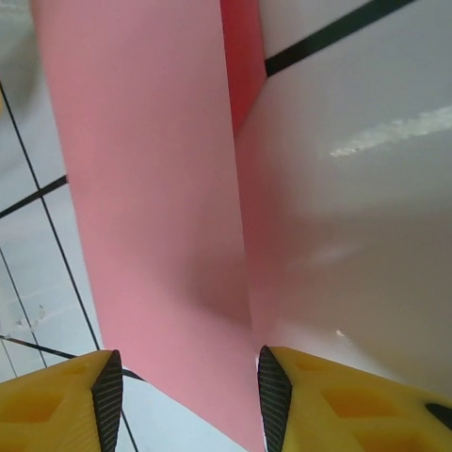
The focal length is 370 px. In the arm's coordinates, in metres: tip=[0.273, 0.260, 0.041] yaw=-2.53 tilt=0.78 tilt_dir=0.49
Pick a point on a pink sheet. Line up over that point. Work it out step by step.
Pink sheet: pixel (146, 188)
Spot straight below the gripper: (255, 319)
Gap right in the picture ≈ -0.046 m
Gap up in the picture ≈ 0.032 m
Picture right, in the arm's axes = (cos(yaw), sin(yaw)) = (cos(-2.53), sin(-2.53)) = (-0.819, -0.574)
Picture up, in the arm's axes = (-sin(yaw), cos(yaw)) = (0.574, -0.819)
Move = gap right × picture right + gap up × picture up = -0.046 × (-0.819, -0.574) + 0.032 × (0.574, -0.819) = (0.056, 0.000) m
Target = tip + move = (0.273, 0.260) + (0.056, 0.000) = (0.329, 0.260) m
Distance to move = √(0.056² + 0.000²) = 0.056 m
Lined up already (within 0.02 m)? 0.056 ≥ 0.02, so no
